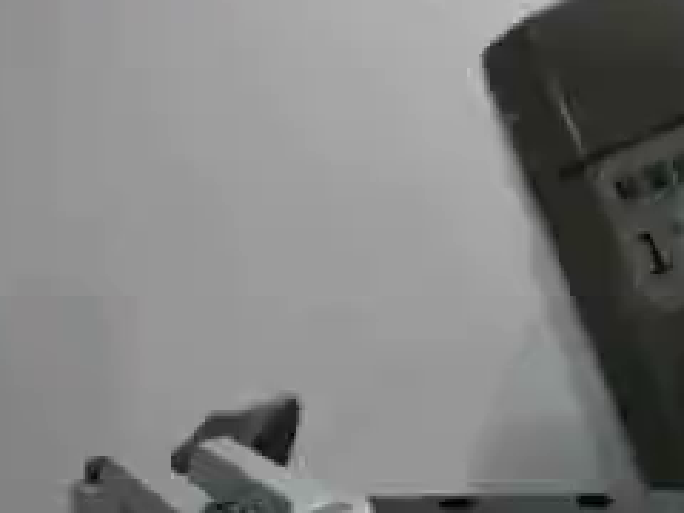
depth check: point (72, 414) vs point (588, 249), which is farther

point (72, 414)

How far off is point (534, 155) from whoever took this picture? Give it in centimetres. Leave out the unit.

71

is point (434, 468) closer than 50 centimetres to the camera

no

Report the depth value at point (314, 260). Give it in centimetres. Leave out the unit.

150

